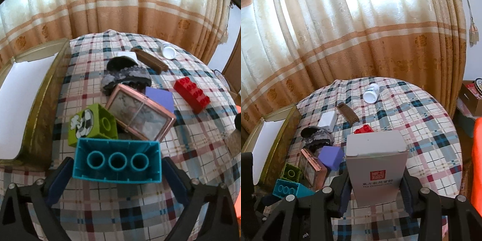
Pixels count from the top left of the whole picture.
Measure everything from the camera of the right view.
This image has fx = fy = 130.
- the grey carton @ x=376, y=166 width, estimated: 4.1 centimeters
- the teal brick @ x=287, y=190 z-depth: 14.4 centimeters
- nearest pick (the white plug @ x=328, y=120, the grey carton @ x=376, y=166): the grey carton
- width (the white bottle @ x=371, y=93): 3.6 centimeters
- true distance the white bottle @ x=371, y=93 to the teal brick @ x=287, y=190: 26.3 centimeters
